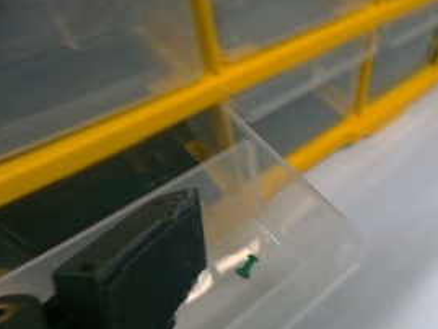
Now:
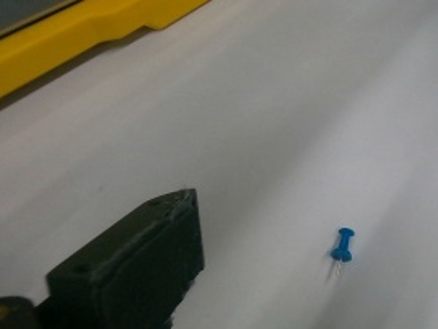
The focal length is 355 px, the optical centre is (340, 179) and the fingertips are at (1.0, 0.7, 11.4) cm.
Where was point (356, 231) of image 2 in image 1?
out of view
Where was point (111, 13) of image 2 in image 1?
[355, 130]
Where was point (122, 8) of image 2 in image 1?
[361, 128]
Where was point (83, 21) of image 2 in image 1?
[342, 135]
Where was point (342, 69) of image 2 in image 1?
out of view
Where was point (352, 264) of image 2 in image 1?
out of view
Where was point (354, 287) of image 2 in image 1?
out of view
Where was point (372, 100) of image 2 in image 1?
out of view
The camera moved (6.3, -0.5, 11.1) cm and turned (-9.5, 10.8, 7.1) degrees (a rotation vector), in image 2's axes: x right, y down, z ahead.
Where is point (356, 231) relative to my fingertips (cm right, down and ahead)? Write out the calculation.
Match in image 1: out of view, so can't triangulate
Estimated depth ≈ 16.3 cm
Right of the camera = (x - centre x) * depth / focal length = (356 - 340) * 16.3 / 355 = 0.7 cm
Down from the camera = (y - centre y) * depth / focal length = (231 - 179) * 16.3 / 355 = 2.4 cm
Offset = (right, down, depth) - fingertips = (0.7, 2.4, 16.3) - (1.0, 0.7, 11.4) = (-0.3, 1.7, 4.9) cm
If I closed now, would that point be between the fingertips? no
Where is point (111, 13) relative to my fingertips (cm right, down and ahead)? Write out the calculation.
Match in image 1: (355, 130)
Lens distortion: small
Corrected for the turn = (355, 130) rotated by (9.5, -10.8, -7.1) degrees = (277, 70)
Shift in x = 277 - 111 = 166 px
Pixels from centre = 277 - 340 = -63 px
Depth = (focal length * move right - pixels from centre * move ahead) / shift = (355 * 6.3 - (-63) * 11.1) / 166 = (2236.5 - (-699.3)) / 166 = 2935.8 / 166 = 17.7 cm
Right of the camera ≈ -11.6 cm
Down from the camera ≈ -8.4 cm
Offset = (right, down, depth) - fingertips = (-11.6, -8.4, 17.7) - (1.0, 0.7, 11.4) = (-12.6, -9.1, 6.3) cm
If I closed now, would that point be between the fingertips? no
